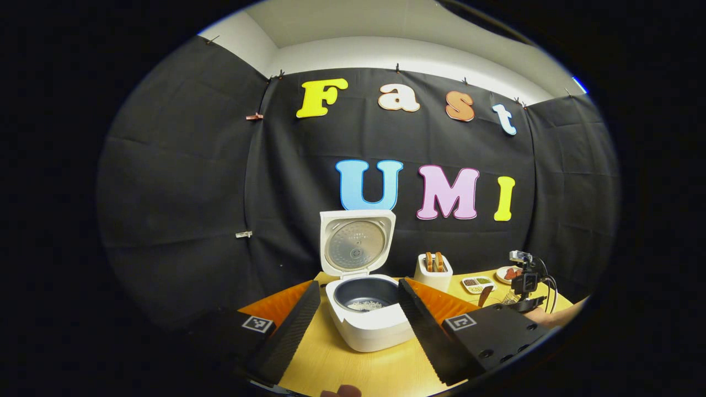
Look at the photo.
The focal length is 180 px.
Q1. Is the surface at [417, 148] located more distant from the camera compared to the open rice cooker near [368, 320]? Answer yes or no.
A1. Yes

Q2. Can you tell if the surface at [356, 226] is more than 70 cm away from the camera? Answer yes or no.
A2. No

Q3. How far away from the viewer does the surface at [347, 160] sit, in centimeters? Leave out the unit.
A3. 84.8

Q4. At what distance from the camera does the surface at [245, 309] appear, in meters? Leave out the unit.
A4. 0.079

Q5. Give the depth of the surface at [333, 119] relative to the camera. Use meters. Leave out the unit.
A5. 0.841

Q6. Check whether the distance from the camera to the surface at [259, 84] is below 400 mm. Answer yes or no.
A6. No

